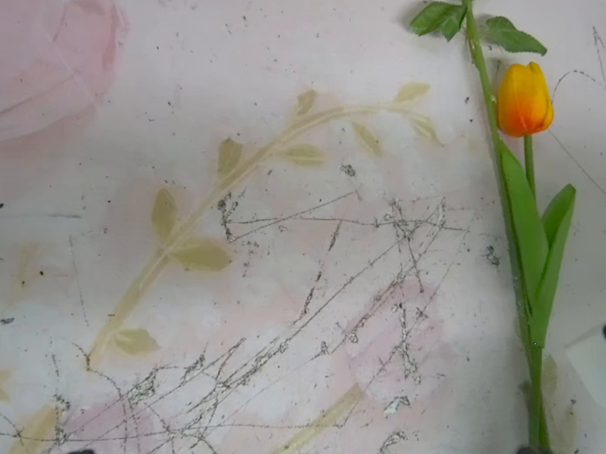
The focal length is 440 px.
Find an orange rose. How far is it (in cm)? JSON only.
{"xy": [525, 109], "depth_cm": 27.7}
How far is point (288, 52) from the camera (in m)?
0.261
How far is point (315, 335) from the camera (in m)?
0.241
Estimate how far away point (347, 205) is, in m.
0.259
